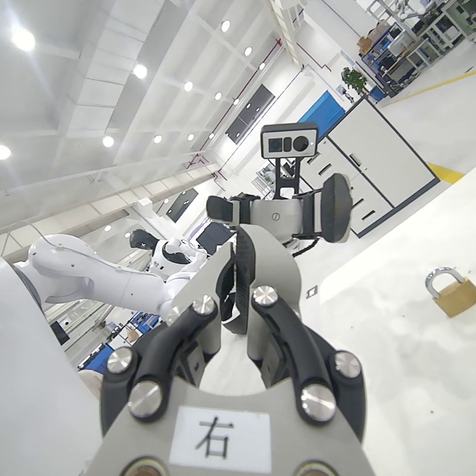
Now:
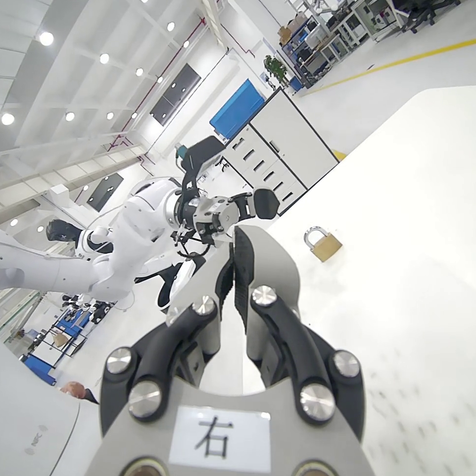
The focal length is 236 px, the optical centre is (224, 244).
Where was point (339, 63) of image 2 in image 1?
[428, 68]
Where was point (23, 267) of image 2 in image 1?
[94, 277]
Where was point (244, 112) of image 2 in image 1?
[322, 124]
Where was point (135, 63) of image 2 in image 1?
[214, 88]
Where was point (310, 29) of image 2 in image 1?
[393, 36]
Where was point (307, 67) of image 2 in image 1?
[390, 76]
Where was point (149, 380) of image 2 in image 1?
on the gripper
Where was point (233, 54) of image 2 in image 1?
[308, 70]
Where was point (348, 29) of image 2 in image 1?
[439, 31]
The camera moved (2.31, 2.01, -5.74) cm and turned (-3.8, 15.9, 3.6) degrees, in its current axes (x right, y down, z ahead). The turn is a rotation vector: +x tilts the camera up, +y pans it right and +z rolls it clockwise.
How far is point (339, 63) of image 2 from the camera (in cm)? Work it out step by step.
Same point in image 1: (428, 68)
Lens distortion: too large to triangulate
Estimated depth ≈ 473.1 cm
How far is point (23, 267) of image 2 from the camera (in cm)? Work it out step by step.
Same point in image 1: (94, 277)
Lens distortion: too large to triangulate
Estimated depth ≈ 47.1 cm
